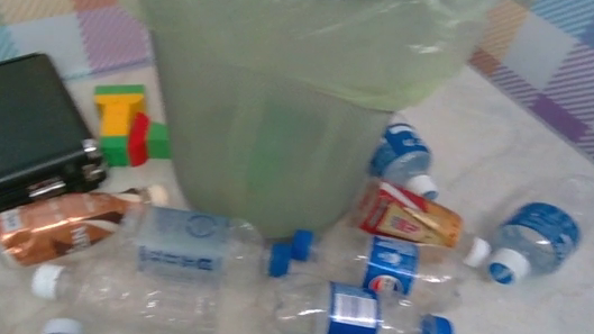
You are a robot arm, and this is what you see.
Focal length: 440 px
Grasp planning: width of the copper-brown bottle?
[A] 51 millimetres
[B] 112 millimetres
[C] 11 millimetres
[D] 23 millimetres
[A]
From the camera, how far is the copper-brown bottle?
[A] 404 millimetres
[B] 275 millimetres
[A]
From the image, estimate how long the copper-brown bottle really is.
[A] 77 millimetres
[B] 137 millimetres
[B]
